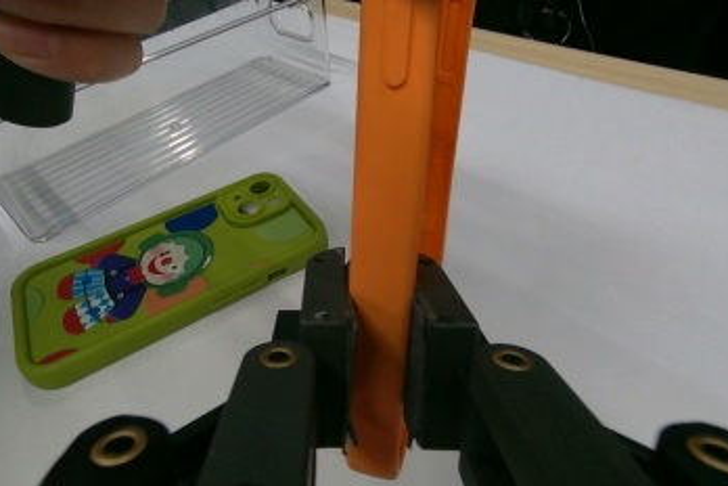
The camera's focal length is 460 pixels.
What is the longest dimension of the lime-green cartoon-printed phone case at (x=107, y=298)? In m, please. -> around 0.150 meters
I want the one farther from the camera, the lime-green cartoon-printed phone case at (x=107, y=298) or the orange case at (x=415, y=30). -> The lime-green cartoon-printed phone case is further away.
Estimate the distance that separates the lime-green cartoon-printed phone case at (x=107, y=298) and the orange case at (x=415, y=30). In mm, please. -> Around 197 millimeters, point to point.
